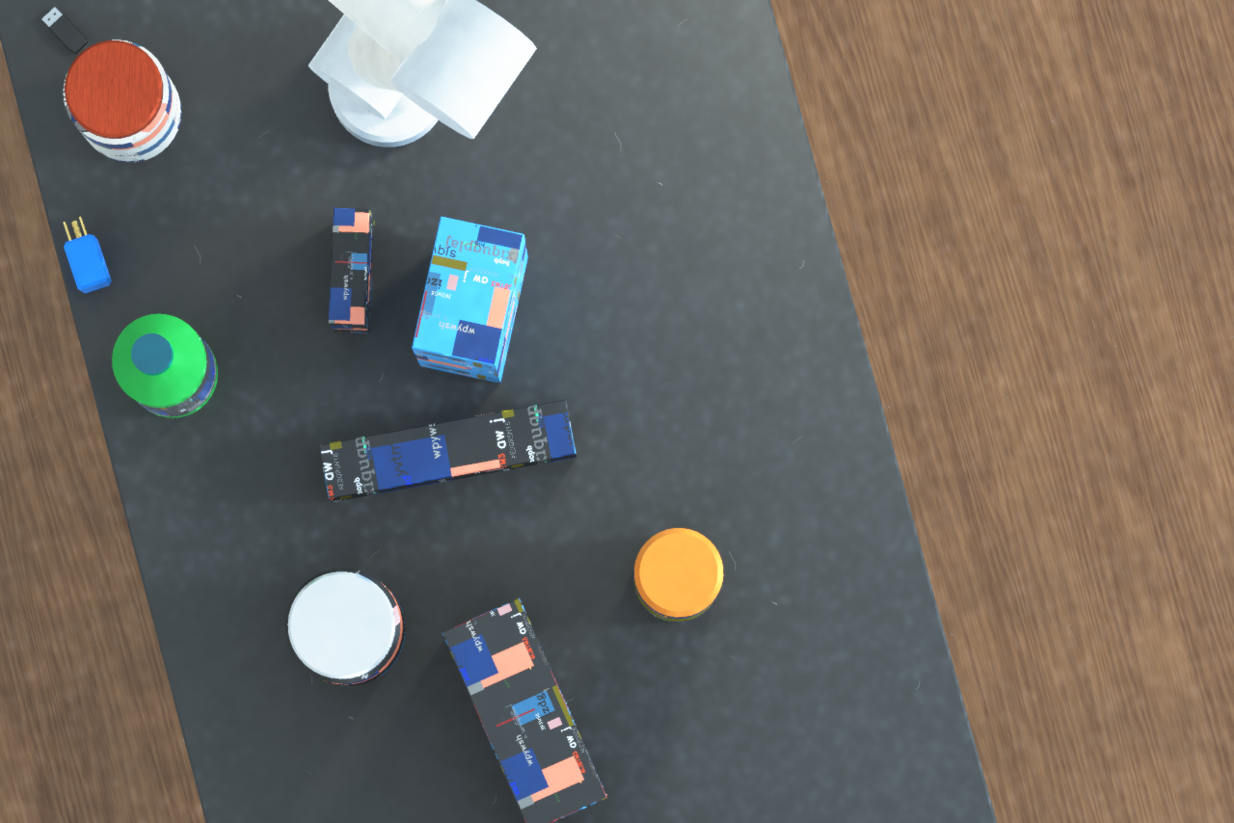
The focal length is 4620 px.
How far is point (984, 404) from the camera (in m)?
4.167
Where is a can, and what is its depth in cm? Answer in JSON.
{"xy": [678, 574], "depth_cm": 341.5}
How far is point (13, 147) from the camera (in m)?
4.185
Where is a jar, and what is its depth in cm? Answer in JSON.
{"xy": [345, 626], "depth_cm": 342.9}
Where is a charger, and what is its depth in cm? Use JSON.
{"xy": [86, 259], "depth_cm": 352.5}
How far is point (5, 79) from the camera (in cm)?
419.0
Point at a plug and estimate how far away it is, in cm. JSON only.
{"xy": [65, 31], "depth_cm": 356.3}
